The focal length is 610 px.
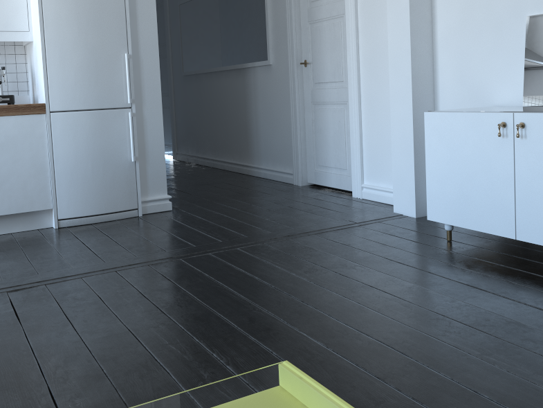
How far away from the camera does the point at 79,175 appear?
4.33m

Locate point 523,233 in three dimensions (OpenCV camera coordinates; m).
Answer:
(1.20, 0.14, 2.91)

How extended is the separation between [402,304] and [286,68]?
11.7 feet

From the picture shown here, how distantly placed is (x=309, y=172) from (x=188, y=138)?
2.86 m

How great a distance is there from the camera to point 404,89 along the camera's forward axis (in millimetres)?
3997

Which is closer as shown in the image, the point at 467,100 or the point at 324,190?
the point at 467,100

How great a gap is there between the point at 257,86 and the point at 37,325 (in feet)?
13.5

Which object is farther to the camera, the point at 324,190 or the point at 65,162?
the point at 324,190

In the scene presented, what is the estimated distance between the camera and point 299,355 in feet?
6.91

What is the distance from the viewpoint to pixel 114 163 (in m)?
4.44

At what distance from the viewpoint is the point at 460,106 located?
3.86 metres

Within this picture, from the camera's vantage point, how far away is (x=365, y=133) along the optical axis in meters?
4.74

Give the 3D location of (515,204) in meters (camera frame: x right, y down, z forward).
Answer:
(1.17, 0.00, 2.93)

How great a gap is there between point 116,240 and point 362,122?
2.09 meters

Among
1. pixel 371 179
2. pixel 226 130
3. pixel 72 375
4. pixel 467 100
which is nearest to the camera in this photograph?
pixel 72 375

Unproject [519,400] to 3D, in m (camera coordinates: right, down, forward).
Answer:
(0.69, 0.54, 1.76)

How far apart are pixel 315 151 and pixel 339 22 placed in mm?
1197

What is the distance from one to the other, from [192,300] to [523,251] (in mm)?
1720

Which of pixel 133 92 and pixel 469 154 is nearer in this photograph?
pixel 469 154

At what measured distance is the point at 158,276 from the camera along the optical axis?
309 cm

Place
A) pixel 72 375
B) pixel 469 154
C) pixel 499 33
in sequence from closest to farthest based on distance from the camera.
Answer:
pixel 72 375
pixel 469 154
pixel 499 33

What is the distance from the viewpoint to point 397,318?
2.39m

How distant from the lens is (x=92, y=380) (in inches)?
79.0
